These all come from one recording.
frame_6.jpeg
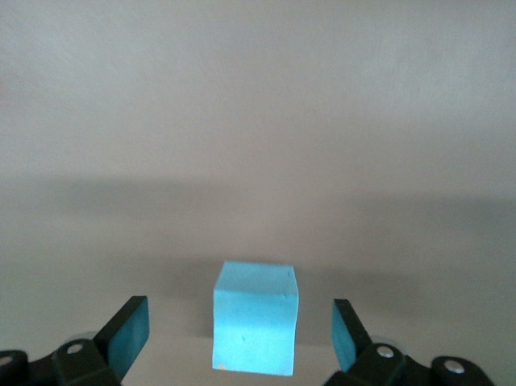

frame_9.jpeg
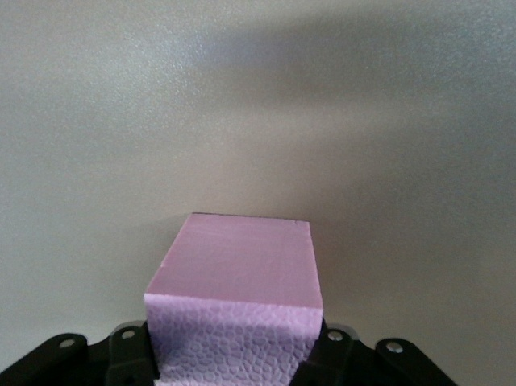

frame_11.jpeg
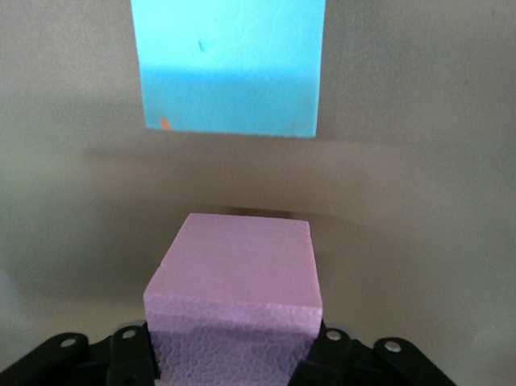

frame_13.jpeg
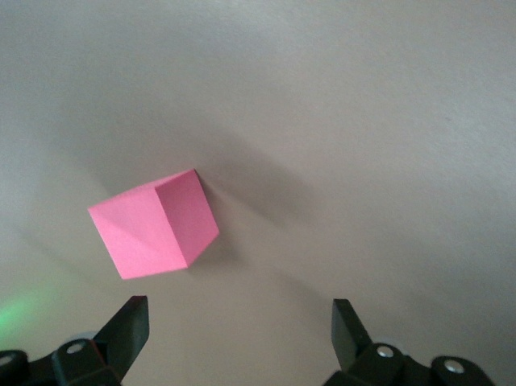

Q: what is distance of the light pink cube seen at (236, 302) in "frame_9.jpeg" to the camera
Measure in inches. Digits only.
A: 3.9
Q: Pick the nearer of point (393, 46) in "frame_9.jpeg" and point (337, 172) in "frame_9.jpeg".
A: point (393, 46) in "frame_9.jpeg"
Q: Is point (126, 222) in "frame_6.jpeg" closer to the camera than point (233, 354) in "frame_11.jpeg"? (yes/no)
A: No.
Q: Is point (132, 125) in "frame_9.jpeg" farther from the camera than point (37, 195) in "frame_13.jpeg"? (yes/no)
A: No.
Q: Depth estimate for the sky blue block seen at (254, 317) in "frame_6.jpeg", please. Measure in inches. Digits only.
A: 8.2
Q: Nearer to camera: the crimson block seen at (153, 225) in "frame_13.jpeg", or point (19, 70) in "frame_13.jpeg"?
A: crimson block seen at (153, 225) in "frame_13.jpeg"
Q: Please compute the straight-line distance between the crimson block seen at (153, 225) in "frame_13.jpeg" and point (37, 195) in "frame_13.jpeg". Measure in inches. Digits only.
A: 7.1
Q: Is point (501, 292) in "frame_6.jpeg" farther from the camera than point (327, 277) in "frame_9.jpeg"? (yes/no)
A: Yes.
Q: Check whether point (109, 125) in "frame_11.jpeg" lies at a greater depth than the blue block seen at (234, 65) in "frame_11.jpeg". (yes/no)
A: Yes.
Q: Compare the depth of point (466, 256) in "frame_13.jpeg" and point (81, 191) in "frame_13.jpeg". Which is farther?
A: point (81, 191) in "frame_13.jpeg"
